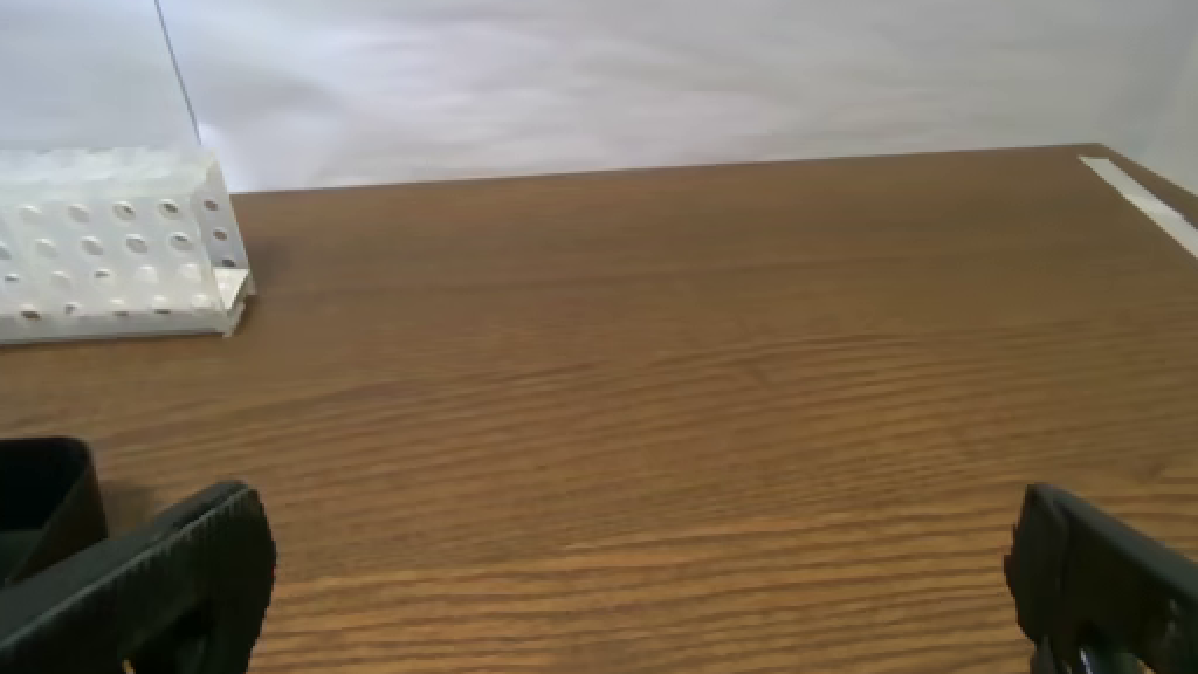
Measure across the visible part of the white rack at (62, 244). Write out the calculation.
Actual size ≈ 10.3 cm
Opposite edges: (68, 152), (72, 339)
Size in pixels = √((72 - 68)² + (339 - 152)²) = 187 px
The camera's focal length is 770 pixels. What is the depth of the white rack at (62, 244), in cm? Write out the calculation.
Depth = focal length × actual size / size in pixels = 770 × 10.3 / 187 = 42.4 cm
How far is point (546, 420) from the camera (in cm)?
37.7
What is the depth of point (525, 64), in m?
0.580
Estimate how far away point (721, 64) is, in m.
0.607
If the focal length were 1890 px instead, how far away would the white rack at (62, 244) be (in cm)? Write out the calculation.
Depth = focal length × actual size / size in pixels = 1890 × 10.3 / 187 = 104.1 cm
